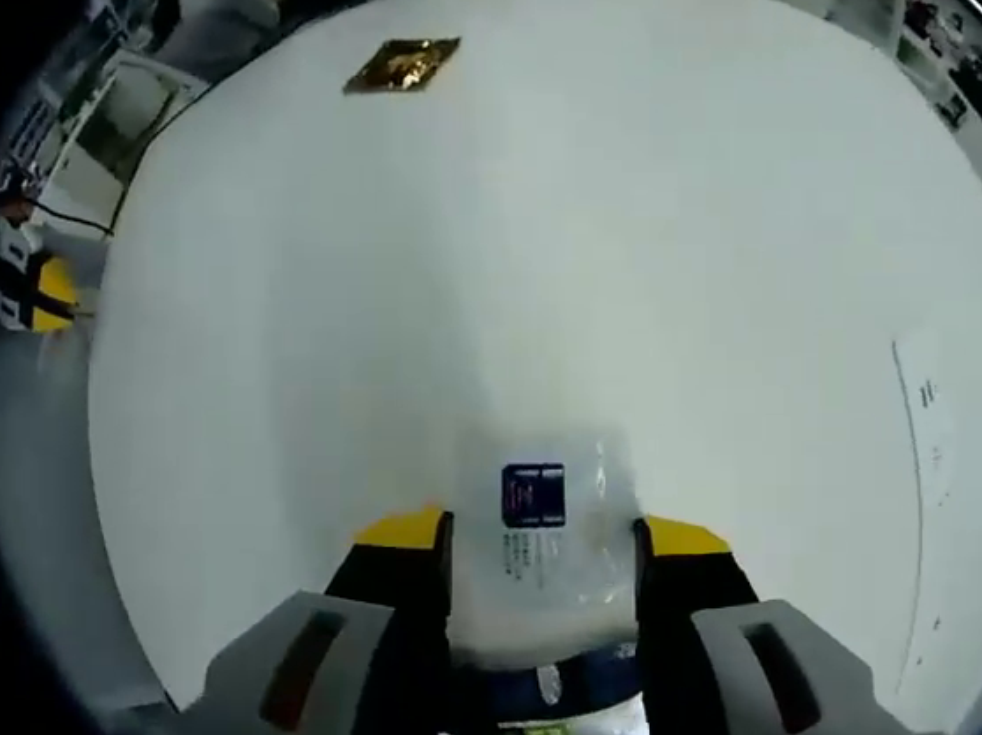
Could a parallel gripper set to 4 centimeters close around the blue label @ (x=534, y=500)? Yes
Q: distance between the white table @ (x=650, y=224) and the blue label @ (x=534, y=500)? 11.8 centimeters
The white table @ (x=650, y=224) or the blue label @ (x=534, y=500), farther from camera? The white table
